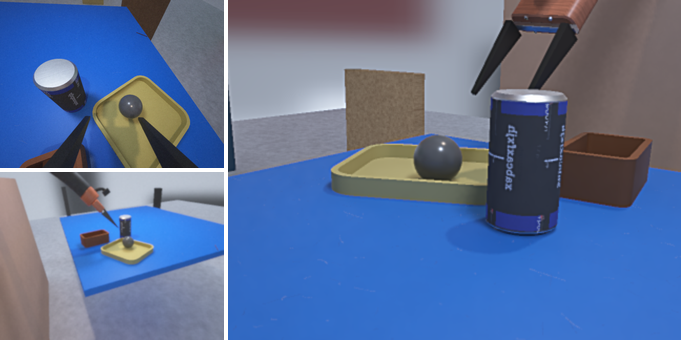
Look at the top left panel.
> The surface at (x=55, y=73) and the surface at (x=223, y=54): which is further from the camera?
1. the surface at (x=55, y=73)
2. the surface at (x=223, y=54)
2.
> how about the tray @ (x=131, y=128), is it farther than 10cm from the camera
1. No
2. Yes
2.
> Find the distance between the can @ (x=61, y=84) and the camera.
1. 31.8cm
2. 20.7cm
3. 13.5cm
3.
> distance from camera to the surface at (x=158, y=2)?
1. 107.0cm
2. 221.9cm
1.
> What is the distance between the camera and the surface at (x=8, y=158)?
1. 32.8cm
2. 17.5cm
3. 61.2cm
4. 114.3cm
2.
